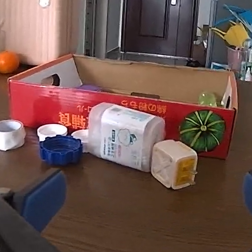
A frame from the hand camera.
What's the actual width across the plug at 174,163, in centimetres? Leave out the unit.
5.1

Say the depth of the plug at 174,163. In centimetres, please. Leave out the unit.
33.4

